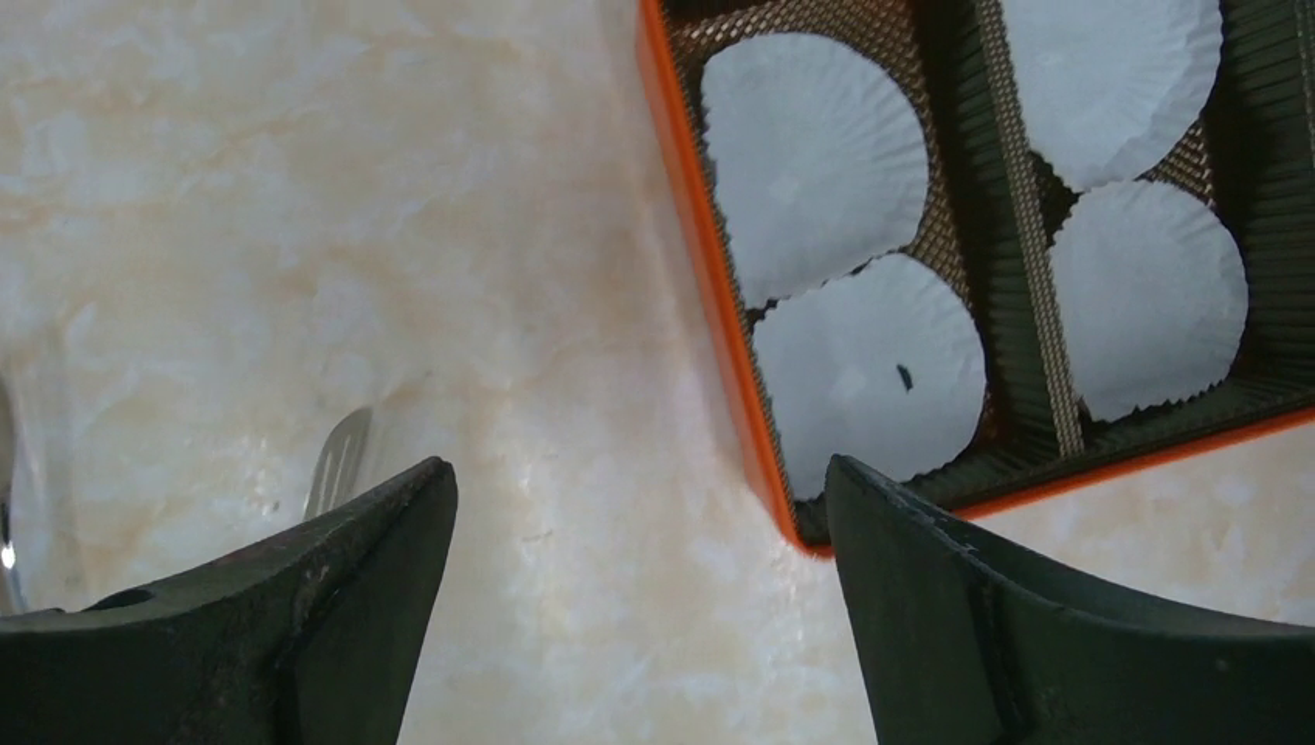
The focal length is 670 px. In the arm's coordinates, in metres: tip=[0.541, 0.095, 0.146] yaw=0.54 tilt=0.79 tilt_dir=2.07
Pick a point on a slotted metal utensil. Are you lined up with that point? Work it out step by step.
Slotted metal utensil: at (345, 446)
Going straight down, the gripper lands at: (631, 404)
Offset right in the image ≈ -0.114 m
Offset up in the image ≈ -0.017 m
Image right, in the arm's axes = (cos(yaw), sin(yaw)) = (cos(0.54), sin(0.54)) = (0.858, 0.514)
Image up, in the arm's axes = (-sin(yaw), cos(yaw)) = (-0.514, 0.858)
Move = offset right × image right + offset up × image up = -0.114 × (0.858, 0.514) + (-0.017) × (-0.514, 0.858) = (-0.089, -0.073) m
Target = tip + move = (0.541, 0.095) + (-0.089, -0.073) = (0.452, 0.022) m
Length of the move = √((-0.089)² + (-0.073)²) = 0.115 m
Lined up (within 0.02 m)? 0.115 ≥ 0.02, so no
